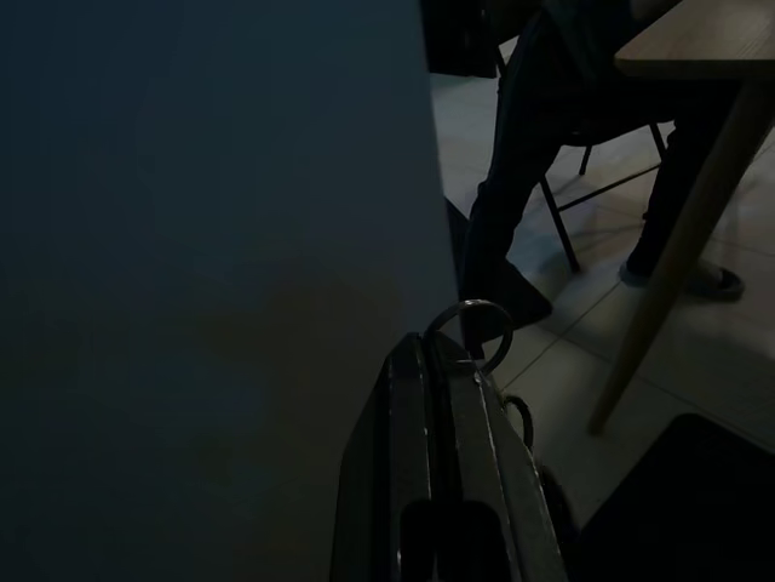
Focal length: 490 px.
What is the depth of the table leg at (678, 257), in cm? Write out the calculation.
Physical size ≈ 4.1 cm
Edges: (665, 250), (694, 265)
Size in pixels = √((694 - 665)² + (265 - 250)²) = 33 px
Depth = focal length · physical size / size in pixels = 490 · 4.1 / 33 = 60.9 cm
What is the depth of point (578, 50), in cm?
94.4
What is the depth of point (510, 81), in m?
1.056
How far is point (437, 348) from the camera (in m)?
0.097
